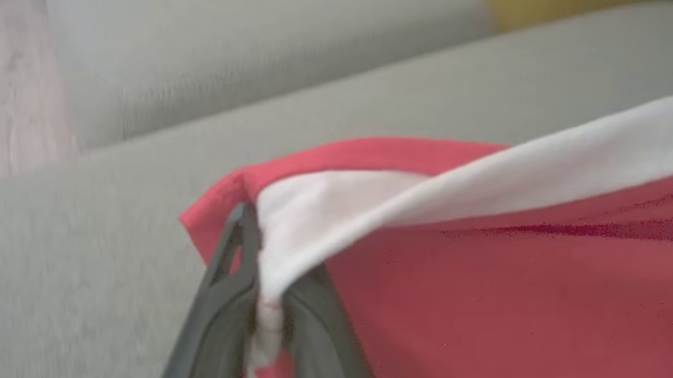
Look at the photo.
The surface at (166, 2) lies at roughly 52.0 centimeters from the camera.
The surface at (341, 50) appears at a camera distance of 50.9 centimeters.
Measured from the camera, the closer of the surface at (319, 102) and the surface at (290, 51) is the surface at (319, 102).
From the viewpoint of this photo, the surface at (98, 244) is 21.6 centimeters away.
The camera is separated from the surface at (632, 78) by 37.3 centimeters.
